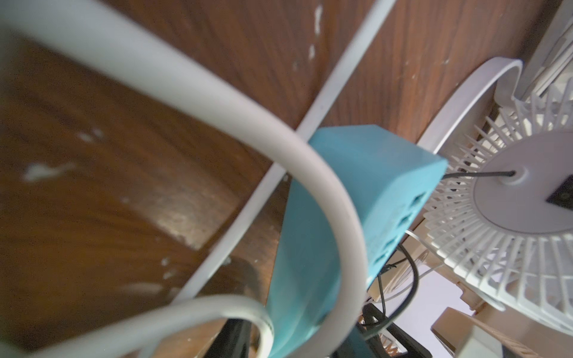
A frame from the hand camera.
farther from camera (the small white desk fan at 512,217 vs pixel 227,282) - The small white desk fan at 512,217.
pixel 133,201 distance from viewpoint - 4.7 centimeters.
pixel 481,190 vs pixel 135,165 farther - Pixel 481,190.
